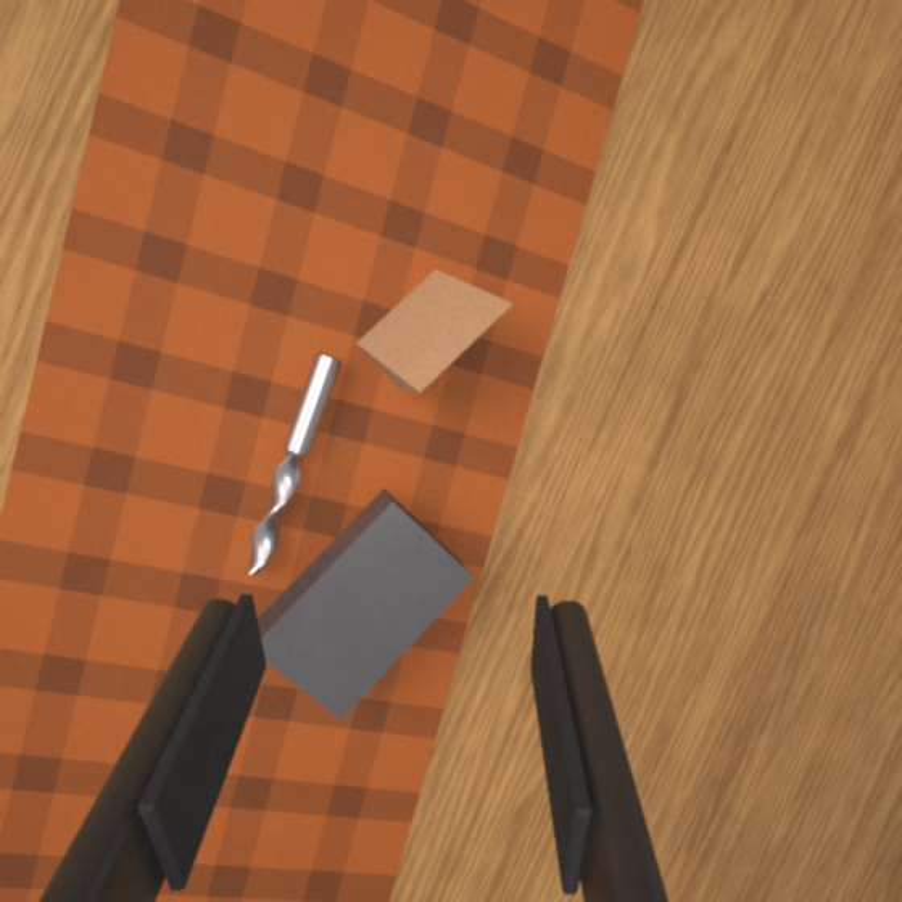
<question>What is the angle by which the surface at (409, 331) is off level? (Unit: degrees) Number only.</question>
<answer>61</answer>
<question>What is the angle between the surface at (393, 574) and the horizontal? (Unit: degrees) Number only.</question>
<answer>0</answer>
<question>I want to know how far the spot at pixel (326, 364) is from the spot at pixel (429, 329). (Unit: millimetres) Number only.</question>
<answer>47</answer>
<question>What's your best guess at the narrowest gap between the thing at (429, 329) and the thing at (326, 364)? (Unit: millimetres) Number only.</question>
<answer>11</answer>
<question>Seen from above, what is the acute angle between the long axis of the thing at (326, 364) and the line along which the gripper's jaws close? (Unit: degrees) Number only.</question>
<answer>69</answer>
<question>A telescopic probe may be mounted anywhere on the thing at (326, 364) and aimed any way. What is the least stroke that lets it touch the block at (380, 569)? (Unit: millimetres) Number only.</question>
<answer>15</answer>
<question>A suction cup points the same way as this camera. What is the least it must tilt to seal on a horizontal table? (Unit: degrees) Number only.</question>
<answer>15</answer>
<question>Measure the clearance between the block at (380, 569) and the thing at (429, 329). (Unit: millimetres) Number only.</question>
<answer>46</answer>
